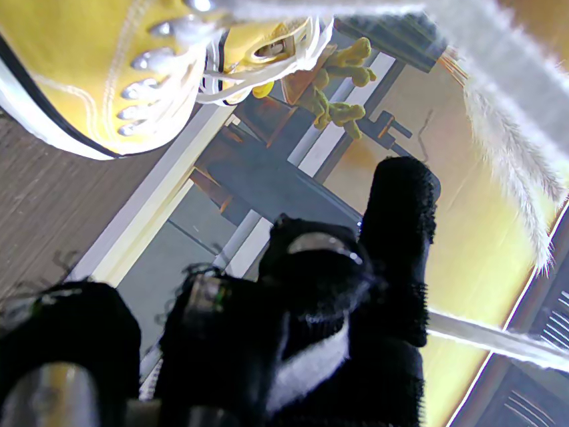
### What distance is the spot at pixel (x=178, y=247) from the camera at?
48.4 centimeters

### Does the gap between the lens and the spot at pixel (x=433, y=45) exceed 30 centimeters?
Yes

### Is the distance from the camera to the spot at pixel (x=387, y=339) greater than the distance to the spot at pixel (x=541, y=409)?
No

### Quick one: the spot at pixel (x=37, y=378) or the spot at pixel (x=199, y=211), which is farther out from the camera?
The spot at pixel (x=199, y=211)

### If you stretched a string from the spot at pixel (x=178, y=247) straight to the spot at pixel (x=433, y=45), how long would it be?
47.5 centimeters

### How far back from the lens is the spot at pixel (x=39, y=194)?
21.2 centimeters

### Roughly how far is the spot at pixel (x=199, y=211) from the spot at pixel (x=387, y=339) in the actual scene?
40.5 centimeters

